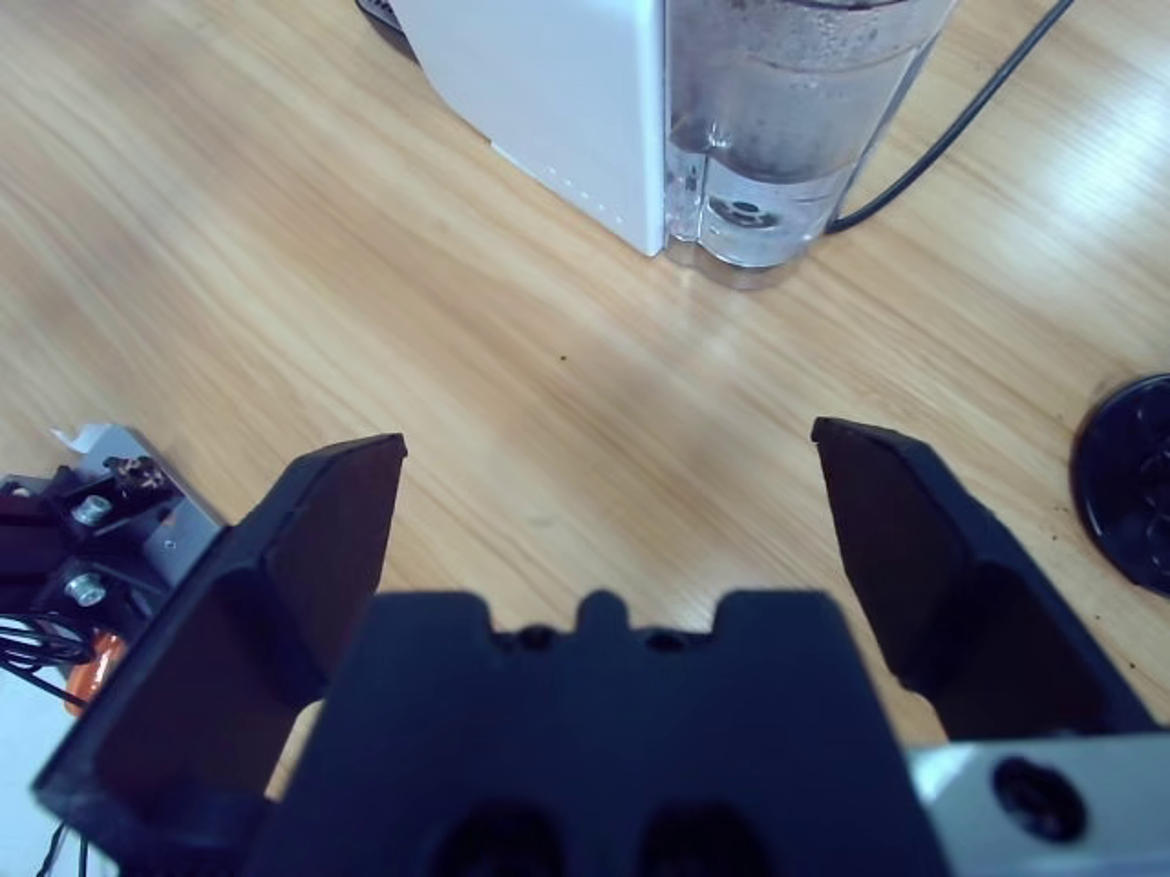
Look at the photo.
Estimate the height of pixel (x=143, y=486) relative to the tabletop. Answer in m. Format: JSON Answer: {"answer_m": 0.027}
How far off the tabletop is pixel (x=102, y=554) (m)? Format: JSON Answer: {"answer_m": 0.034}
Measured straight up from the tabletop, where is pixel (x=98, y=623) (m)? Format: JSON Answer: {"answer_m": 0.026}
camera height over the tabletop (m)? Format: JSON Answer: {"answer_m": 0.286}
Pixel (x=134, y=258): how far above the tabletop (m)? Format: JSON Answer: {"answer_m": 0.000}
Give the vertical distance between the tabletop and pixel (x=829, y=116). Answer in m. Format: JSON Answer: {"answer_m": 0.123}
